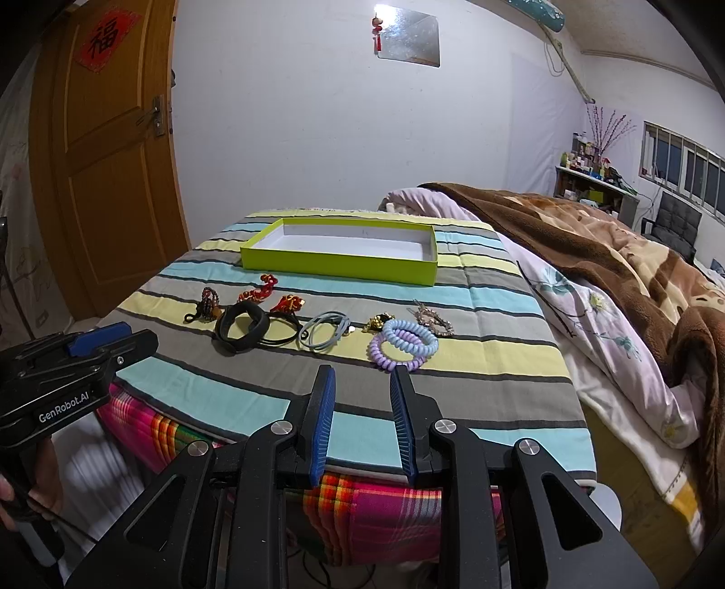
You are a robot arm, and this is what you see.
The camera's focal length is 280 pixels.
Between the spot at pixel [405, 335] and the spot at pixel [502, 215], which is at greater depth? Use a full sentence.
Of the spot at pixel [405, 335] and the spot at pixel [502, 215], the camera is farther from the spot at pixel [502, 215].
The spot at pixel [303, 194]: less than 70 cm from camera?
no
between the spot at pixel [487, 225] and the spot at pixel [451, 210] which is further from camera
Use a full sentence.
Measured from the camera, the farther of the spot at pixel [487, 225] and the spot at pixel [451, 210] is the spot at pixel [451, 210].
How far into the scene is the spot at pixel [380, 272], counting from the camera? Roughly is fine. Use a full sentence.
The distance from the camera to the spot at pixel [380, 272] is 35 cm.
